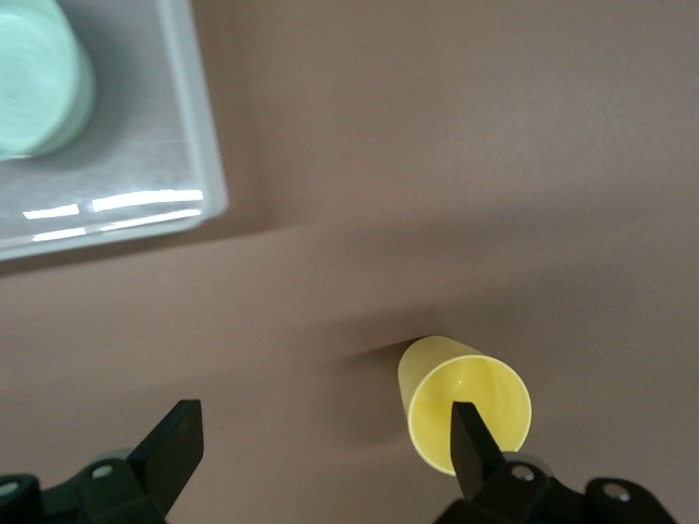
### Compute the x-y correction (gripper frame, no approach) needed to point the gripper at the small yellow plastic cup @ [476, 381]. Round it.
The in-plane displacement from the gripper axis to the small yellow plastic cup @ [476, 381] amounts to 10cm to the right and 4cm down.

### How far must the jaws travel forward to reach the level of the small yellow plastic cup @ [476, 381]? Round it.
For the fingertips to be even with the small yellow plastic cup @ [476, 381], the arm must advance 14cm.

